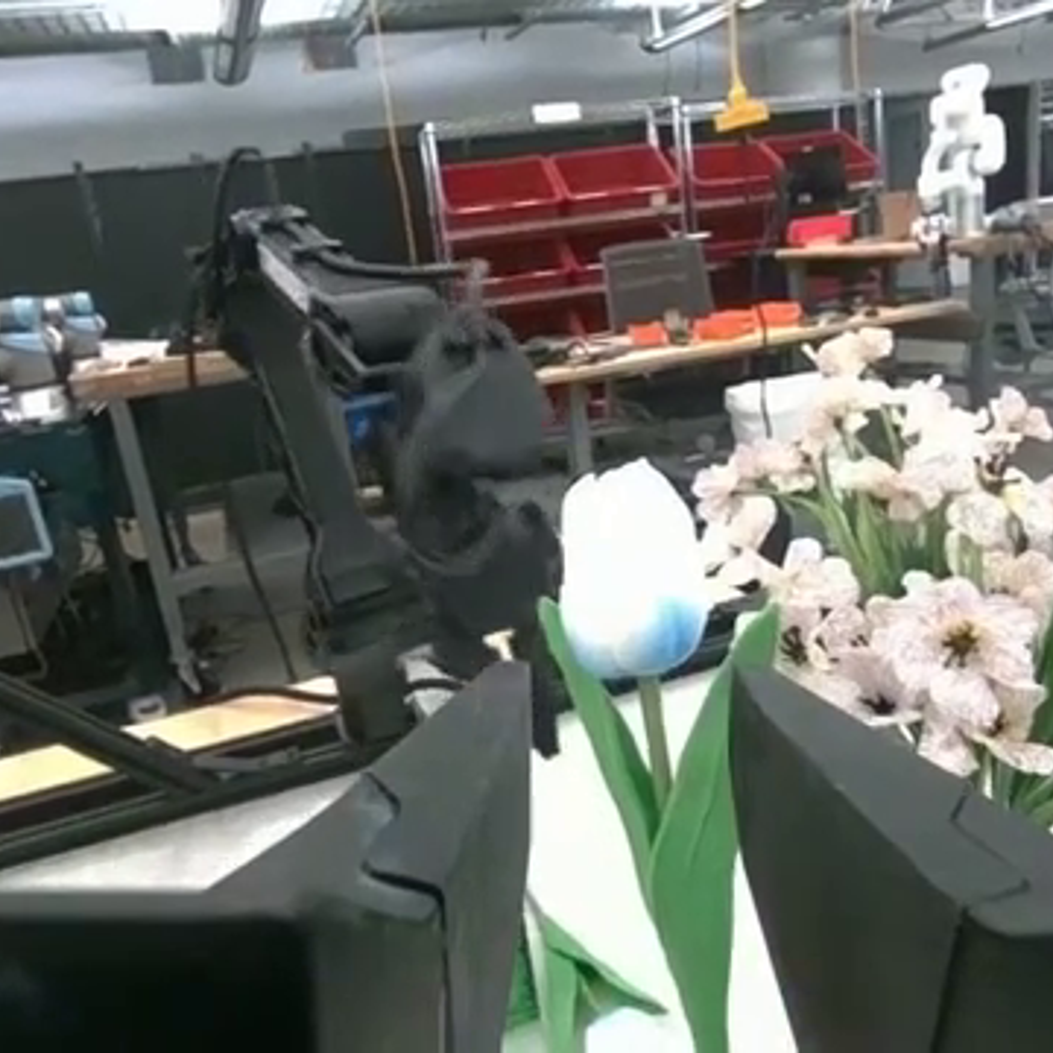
### Determine the 3D coordinates of the broad leaf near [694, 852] in the camera frame, defined as x forward, y left, z up, and express them in inches.
(7.6, -1.2, -2.6)

### how far is the flower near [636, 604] from the camera along each axis (x forward, y left, z up)? give three numbers in inches.
(7.7, -0.7, -0.6)

